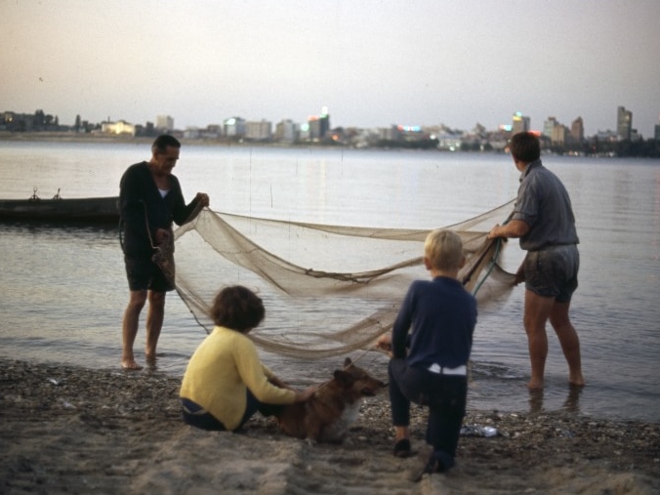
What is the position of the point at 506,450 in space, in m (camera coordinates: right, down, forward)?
(1.15, 1.33, 5.37)

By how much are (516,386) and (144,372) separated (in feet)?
11.6

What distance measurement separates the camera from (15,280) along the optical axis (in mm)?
13481

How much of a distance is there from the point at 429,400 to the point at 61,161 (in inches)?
2994

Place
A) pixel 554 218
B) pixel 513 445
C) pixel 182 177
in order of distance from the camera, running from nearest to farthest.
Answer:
1. pixel 513 445
2. pixel 554 218
3. pixel 182 177

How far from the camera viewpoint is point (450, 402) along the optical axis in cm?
452

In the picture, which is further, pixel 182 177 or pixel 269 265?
pixel 182 177

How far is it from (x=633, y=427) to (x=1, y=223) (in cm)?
1962

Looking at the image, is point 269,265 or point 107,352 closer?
point 269,265

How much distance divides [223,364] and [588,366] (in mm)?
5367

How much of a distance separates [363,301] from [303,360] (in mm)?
1058

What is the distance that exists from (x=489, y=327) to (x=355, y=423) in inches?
204

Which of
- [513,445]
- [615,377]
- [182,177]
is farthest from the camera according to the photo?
[182,177]

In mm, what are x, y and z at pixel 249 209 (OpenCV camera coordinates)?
(-3079, -1456, 31563)

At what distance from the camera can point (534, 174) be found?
6.52 meters

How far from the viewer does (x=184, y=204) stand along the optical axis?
7.52 meters

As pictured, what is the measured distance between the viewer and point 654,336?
1075 centimetres

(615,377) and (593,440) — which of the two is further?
(615,377)

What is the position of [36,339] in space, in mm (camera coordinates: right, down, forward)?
(-3321, 1039, 9376)

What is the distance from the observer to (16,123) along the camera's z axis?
928 cm

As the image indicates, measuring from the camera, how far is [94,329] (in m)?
9.99

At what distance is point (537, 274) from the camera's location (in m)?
6.59

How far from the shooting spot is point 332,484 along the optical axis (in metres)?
4.29
